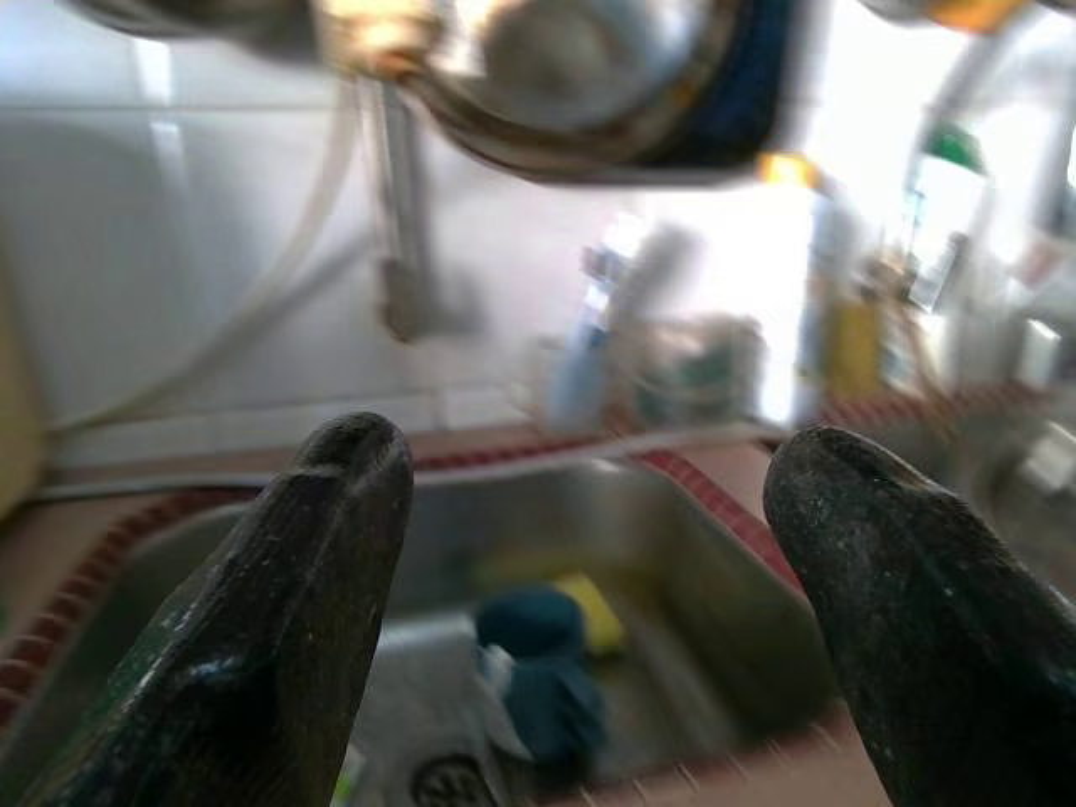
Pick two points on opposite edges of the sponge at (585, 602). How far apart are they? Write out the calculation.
True size ≈ 7.8 cm
Edge pixels: (570, 574), (612, 652)
Apparent size = √((612 - 570)² + (652 - 574)²) = 89 px
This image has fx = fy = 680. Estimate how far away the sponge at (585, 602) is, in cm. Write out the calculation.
Depth = focal length · true size / apparent size = 680 · 7.8 / 89 = 59.6 cm
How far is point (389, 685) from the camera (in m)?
0.531
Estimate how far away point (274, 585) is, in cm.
6.2
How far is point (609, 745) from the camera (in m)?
0.469
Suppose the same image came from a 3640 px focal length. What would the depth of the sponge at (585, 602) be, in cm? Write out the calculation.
Depth = focal length · true size / apparent size = 3640 · 7.8 / 89 = 319.0 cm
